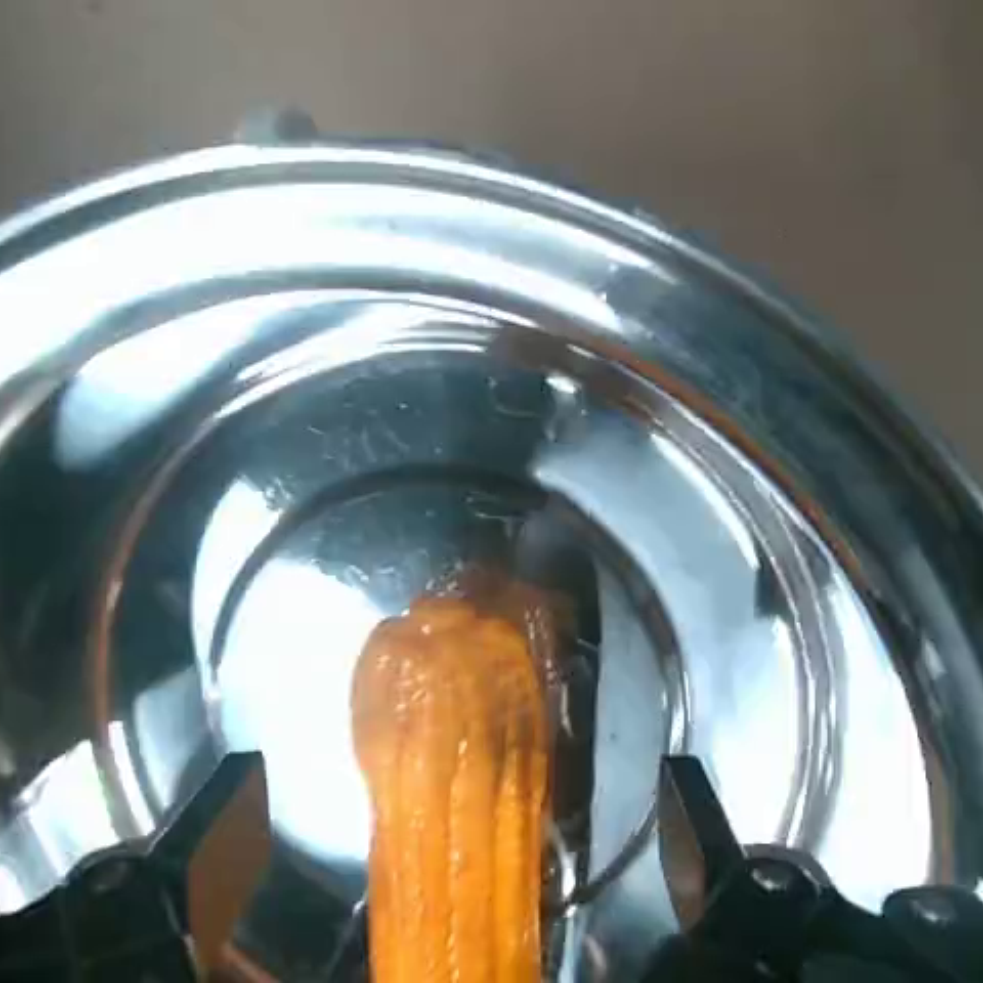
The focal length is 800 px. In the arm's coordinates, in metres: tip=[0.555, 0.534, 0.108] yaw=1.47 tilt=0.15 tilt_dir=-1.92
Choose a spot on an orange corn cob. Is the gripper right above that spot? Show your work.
Orange corn cob: at (459, 738)
Going straight down, the gripper lands at: (480, 743)
Error right in the picture ~ -0.004 m
Error up in the picture ~ 0.002 m
Picture right, in the arm's axes = (cos(yaw), sin(yaw)) = (cos(1.47), sin(1.47)) = (0.101, 0.995)
Picture up, in the arm's axes = (-sin(yaw), cos(yaw)) = (-0.995, 0.101)
Move = error right * picture right + error up * picture up = -0.004 * (0.101, 0.995) + 0.002 * (-0.995, 0.101) = (-0.002, -0.004) m
Target = tip + move = (0.555, 0.534) + (-0.002, -0.004) = (0.553, 0.530) m
Distance to move = sqrt((-0.002)**2 + (-0.004)**2) = 0.004 m
Lined up (within 0.02 m)? 0.004 < 0.02, so yes
